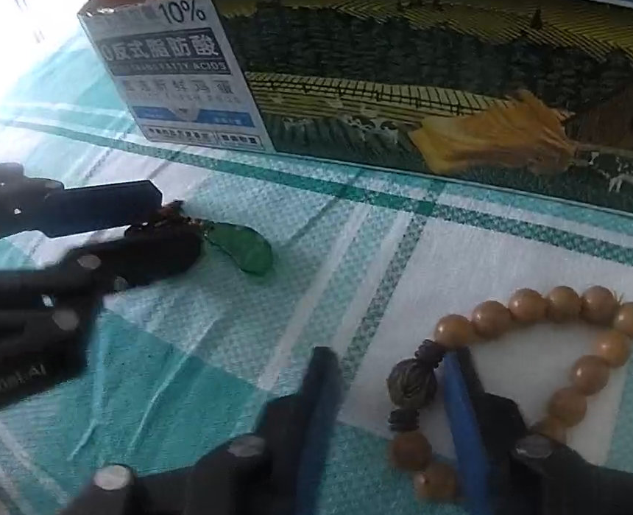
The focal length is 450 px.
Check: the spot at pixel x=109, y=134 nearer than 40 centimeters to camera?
Yes.
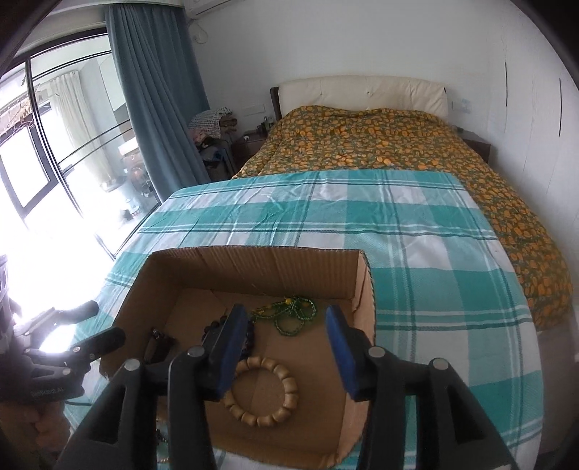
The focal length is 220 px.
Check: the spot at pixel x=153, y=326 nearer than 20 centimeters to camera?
No.
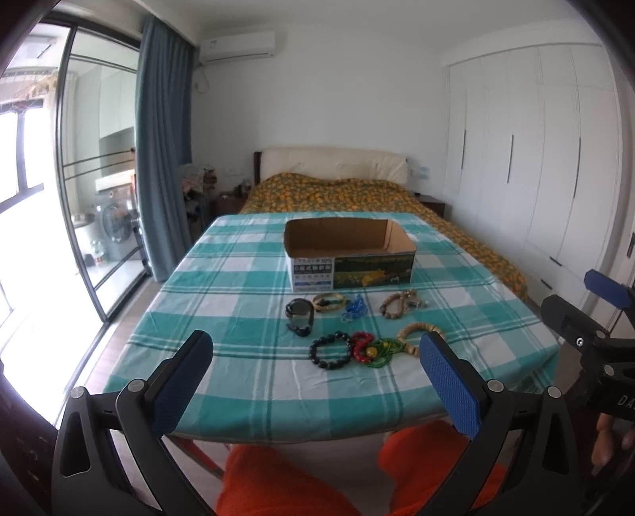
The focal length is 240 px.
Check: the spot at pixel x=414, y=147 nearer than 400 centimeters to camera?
Yes.
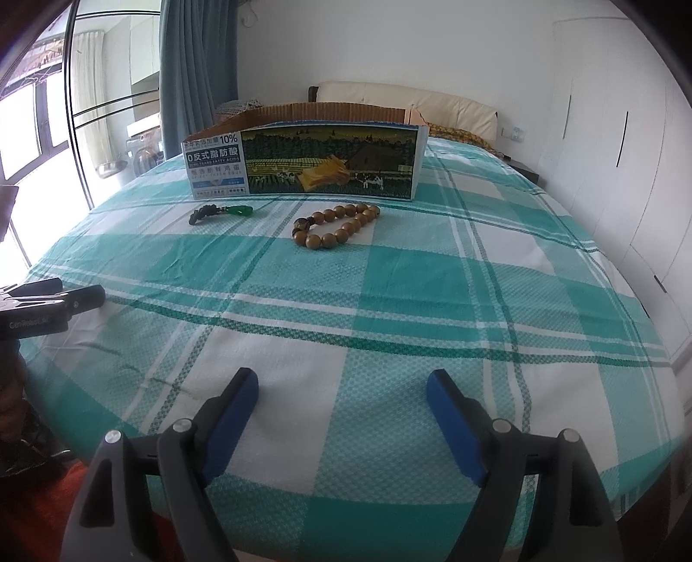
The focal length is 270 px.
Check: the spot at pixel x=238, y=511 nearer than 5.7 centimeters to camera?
No.
